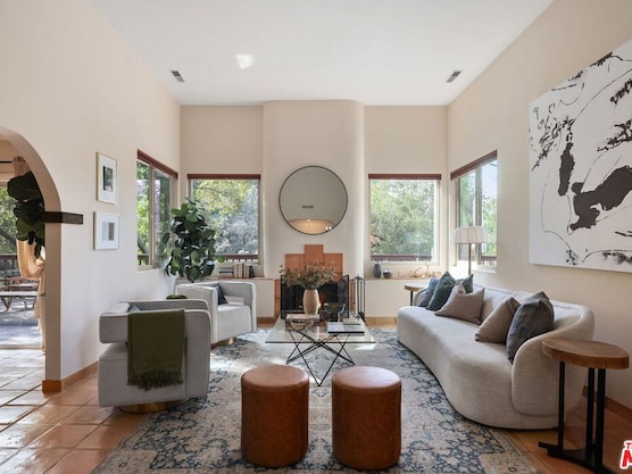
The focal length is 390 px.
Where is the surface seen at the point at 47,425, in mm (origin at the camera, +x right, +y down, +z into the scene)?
(-1808, 1269, 2612)

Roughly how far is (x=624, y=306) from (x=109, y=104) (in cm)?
481

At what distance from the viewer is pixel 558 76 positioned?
3.43 meters

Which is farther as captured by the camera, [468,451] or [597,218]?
[597,218]

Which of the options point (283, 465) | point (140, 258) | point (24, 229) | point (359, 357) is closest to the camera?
point (283, 465)

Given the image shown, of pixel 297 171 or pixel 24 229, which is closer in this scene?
pixel 24 229

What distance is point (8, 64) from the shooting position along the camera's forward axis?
266 centimetres

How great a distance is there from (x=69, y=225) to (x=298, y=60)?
3.04 metres

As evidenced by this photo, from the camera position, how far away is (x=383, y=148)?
6240 millimetres

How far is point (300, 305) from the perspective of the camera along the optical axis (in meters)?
5.60

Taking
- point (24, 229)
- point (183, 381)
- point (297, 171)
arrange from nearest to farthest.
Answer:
point (183, 381) → point (24, 229) → point (297, 171)

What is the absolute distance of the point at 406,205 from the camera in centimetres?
633

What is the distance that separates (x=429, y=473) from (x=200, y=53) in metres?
4.52

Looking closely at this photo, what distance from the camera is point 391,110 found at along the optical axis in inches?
246

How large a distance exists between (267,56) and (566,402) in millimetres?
4306

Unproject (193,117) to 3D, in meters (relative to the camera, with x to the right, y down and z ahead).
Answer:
(-1.94, -1.90, 6.20)

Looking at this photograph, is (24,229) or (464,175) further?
(464,175)

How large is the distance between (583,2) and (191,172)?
17.1 feet

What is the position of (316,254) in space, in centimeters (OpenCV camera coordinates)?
(1, 26, 595)

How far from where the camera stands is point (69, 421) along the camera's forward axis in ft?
8.80

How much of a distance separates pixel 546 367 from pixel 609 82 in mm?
2064

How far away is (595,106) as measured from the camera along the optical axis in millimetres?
2964

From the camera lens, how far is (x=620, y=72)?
2.73 metres
